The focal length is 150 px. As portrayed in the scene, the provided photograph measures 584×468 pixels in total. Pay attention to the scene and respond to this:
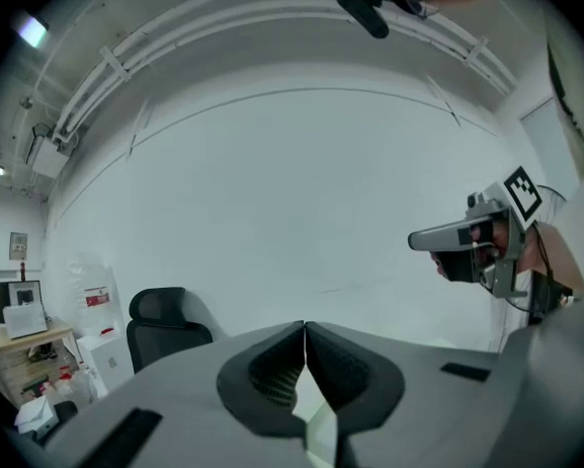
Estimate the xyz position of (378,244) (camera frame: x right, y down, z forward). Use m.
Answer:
(0.361, 0.042, 0.583)

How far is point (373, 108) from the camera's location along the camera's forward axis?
2.251 ft

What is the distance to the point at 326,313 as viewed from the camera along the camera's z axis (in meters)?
0.559

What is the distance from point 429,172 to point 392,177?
265 mm

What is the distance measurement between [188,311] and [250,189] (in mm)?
642

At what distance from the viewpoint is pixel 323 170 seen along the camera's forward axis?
0.650m

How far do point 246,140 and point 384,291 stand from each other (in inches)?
37.89

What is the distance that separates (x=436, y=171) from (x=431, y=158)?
3.32 inches

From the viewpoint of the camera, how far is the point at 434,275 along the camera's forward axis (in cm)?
53.7

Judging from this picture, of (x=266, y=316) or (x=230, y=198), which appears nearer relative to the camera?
(x=266, y=316)

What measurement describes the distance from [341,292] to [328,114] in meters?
0.885

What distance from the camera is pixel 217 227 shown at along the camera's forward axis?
2.144 ft

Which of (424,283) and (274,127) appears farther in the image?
(274,127)

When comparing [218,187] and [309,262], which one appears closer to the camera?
[309,262]

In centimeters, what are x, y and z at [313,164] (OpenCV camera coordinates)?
(9.2, -31.5, 65.8)

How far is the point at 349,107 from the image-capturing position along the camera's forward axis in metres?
0.695

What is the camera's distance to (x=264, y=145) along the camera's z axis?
69.5cm

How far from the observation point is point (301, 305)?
0.573m

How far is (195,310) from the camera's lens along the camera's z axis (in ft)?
1.995

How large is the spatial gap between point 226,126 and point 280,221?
65.2cm

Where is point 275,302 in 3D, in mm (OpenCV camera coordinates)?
(-68, 276, 584)
